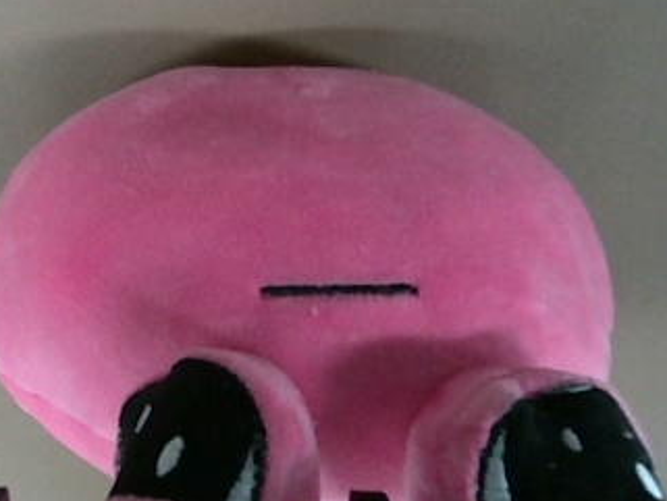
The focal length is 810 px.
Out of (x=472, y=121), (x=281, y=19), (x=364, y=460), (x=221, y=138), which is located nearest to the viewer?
(x=364, y=460)

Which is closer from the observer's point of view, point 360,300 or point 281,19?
point 360,300

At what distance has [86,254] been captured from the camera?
19.4 centimetres

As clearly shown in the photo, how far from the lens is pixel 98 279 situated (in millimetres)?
190

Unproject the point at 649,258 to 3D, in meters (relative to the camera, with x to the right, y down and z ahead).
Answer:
(0.130, 0.003, 0.354)

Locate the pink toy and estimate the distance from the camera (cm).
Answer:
[294,265], 18.3 cm

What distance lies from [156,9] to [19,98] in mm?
60

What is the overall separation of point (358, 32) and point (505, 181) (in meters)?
0.095

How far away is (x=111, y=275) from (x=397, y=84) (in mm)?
103

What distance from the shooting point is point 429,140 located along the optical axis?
21.5 cm

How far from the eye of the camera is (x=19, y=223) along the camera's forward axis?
0.709 ft

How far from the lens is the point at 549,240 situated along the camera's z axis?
0.692 ft

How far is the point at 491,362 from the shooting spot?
18.3 centimetres

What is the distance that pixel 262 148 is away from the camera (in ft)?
0.647

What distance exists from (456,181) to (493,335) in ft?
0.136

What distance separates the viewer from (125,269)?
18.8 cm

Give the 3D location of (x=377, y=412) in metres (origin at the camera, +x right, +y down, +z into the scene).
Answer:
(0.009, 0.035, 0.179)

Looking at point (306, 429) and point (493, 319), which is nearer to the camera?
point (306, 429)
